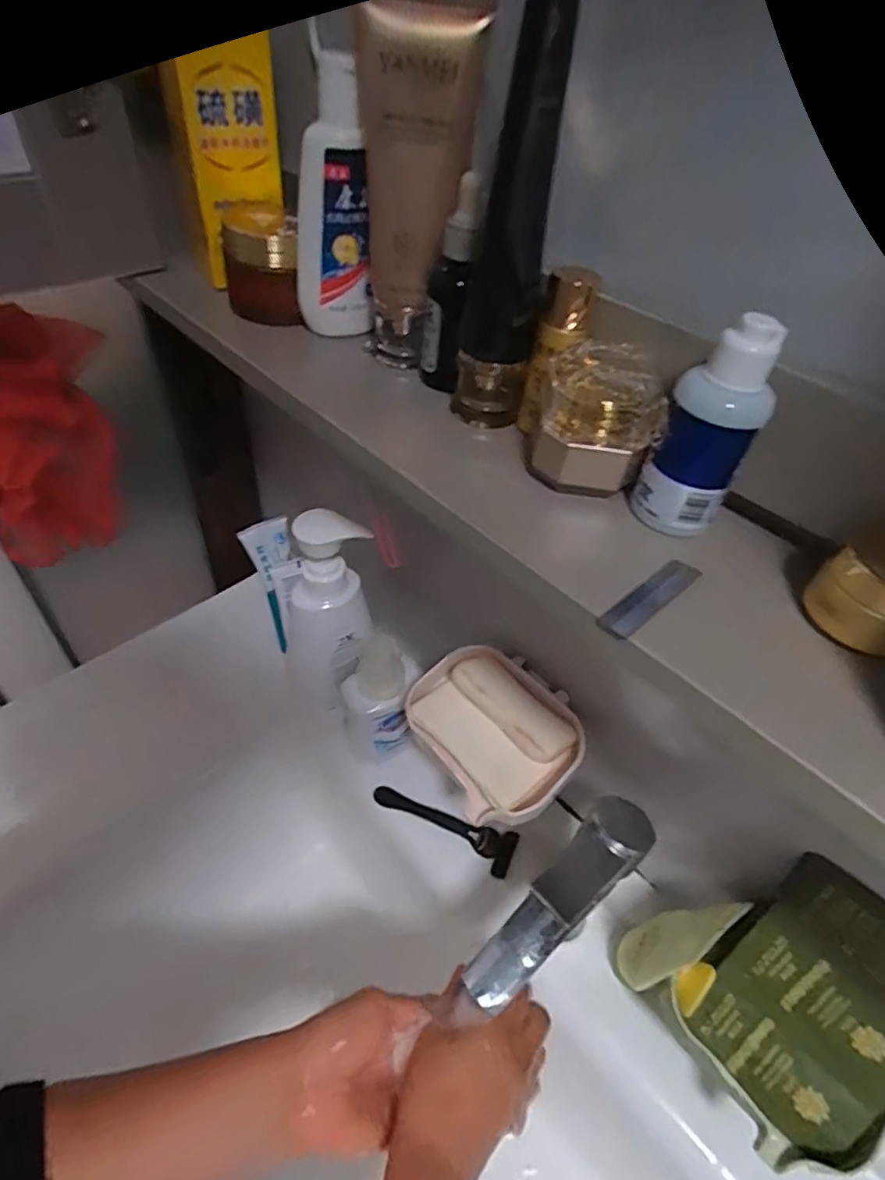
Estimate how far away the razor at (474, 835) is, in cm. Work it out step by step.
Opposite edges: (372, 796), (517, 847)
Actual size across the line of sight: about 13.9 cm
Size in pixels = sqrt((517 - 372)^2 + (847 - 796)^2) = 154 px
Focal length: about 600 px
Distance from the camera = focal length * actual size / size in pixels = 600 * 13.9 / 154 = 54.2 cm
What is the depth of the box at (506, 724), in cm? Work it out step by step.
Opposite edges: (447, 654), (549, 805)
Actual size across the line of sight: about 13.8 cm
Size in pixels = sqrt((549 - 447)^2 + (805 - 654)^2) = 182 px
Distance from the camera = focal length * actual size / size in pixels = 600 * 13.8 / 182 = 45.5 cm
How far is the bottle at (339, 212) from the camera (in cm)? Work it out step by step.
Opposite edges: (325, 50), (336, 338)
Actual size across the line of sight: about 16.0 cm
Size in pixels = sqrt((336 - 325)^2 + (338 - 50)^2) = 288 px
Distance from the camera = focal length * actual size / size in pixels = 600 * 16.0 / 288 = 33.3 cm
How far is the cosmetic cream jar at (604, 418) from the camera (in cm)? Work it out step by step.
Opposite edges: (594, 340), (595, 497)
Actual size across the line of sight: about 7.2 cm
Size in pixels = sqrt((595 - 594)^2 + (497 - 340)^2) = 157 px
Distance from the camera = focal length * actual size / size in pixels = 600 * 7.2 / 157 = 27.5 cm
